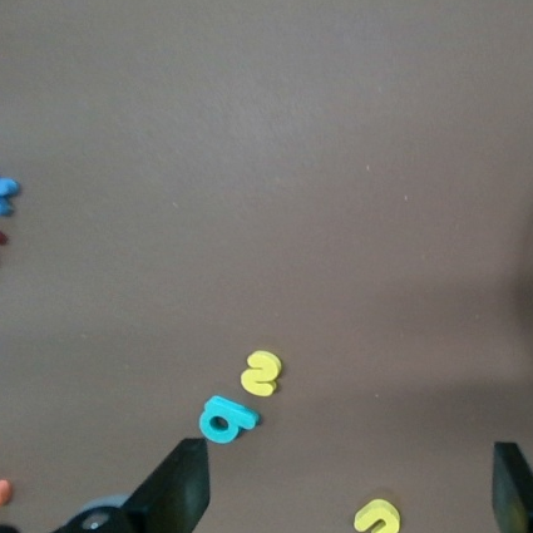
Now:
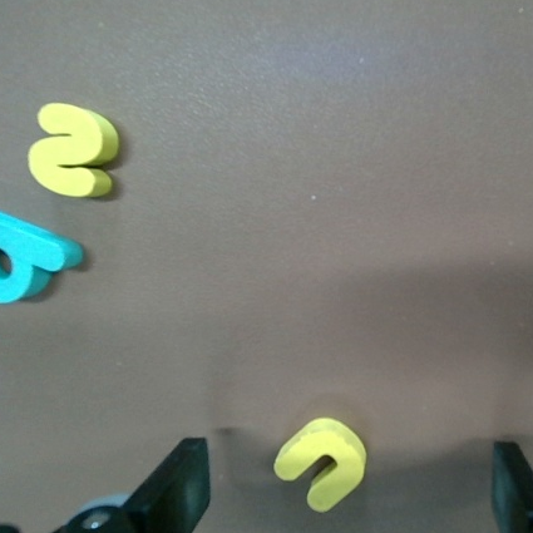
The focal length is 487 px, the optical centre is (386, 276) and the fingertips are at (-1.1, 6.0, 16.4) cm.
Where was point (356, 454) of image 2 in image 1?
[395, 518]
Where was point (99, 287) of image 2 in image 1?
[267, 434]
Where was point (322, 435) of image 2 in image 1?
[378, 509]
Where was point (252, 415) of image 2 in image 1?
[340, 500]
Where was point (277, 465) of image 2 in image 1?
[355, 524]
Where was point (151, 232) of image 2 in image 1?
[295, 408]
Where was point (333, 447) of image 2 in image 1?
[383, 515]
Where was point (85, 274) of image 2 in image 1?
[261, 427]
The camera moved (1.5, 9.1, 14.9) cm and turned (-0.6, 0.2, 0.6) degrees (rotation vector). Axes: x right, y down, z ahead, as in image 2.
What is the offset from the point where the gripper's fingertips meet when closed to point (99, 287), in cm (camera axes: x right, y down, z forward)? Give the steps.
Match in image 1: (267, 434)
Lens distortion: small
Without the rotation = (267, 434) rotated by (0.6, -0.2, -0.6) degrees = (267, 430)
Disparity in x = 267 - 99 = 168 px
Pixels from centre = 267 - 386 = -119 px
Depth = (focal length * move right - pixels from centre * move ahead) / disparity = (487 * 1.5 - (-119) * 14.9) / 168 = (730.5 - (-1773.1)) / 168 = 2503.6 / 168 = 14.9 cm
Right of the camera = (x - centre x) * depth / focal length = (99 - 386) * 14.9 / 487 = -8.8 cm
Down from the camera = (y - centre y) * depth / focal length = (287 - 276) * 14.9 / 487 = 0.3 cm
From the fingertips = (right, down, depth) - fingertips = (-8.8, 0.3, 14.9) - (-1.1, 6.0, 16.4) = (-7.7, -5.7, -1.5) cm
Between the fingers? no
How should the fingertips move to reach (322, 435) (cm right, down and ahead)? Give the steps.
Match in image 1: (378, 509)
Lens distortion: small
Without the rotation = (378, 509) rotated by (0.6, -0.2, -0.6) degrees = (379, 503)
Disparity in y = 503 - 435 = 68 px
Pixels from centre = 503 - 276 = 227 px
Depth = (focal length * move down - pixels from centre * move ahead) / disparity = (487 * 9.1 - 227 * 14.9) / 68 = (4431.7 - 3382.3) / 68 = 1049.4 / 68 = 15.4 cm
Right of the camera = (x - centre x) * depth / focal length = (322 - 386) * 15.4 / 487 = -2.0 cm
Down from the camera = (y - centre y) * depth / focal length = (435 - 276) * 15.4 / 487 = 5.0 cm
From the fingertips = (right, down, depth) - fingertips = (-2.0, 5.0, 15.4) - (-1.1, 6.0, 16.4) = (-0.9, -1.0, -1.0) cm
Between the fingers? maybe
